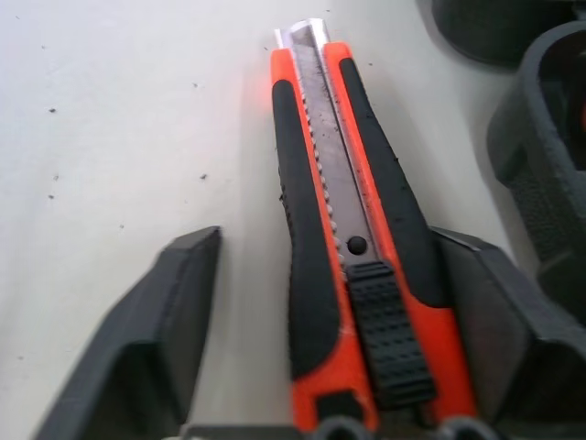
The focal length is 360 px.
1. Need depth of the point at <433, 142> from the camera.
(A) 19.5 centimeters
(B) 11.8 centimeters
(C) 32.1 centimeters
(B) 11.8 centimeters
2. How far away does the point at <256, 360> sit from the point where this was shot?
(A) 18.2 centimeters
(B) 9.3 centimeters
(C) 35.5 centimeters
(B) 9.3 centimeters
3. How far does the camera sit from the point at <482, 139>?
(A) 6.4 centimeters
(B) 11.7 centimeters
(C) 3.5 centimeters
(B) 11.7 centimeters
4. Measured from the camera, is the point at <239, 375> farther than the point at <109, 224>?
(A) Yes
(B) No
(B) No
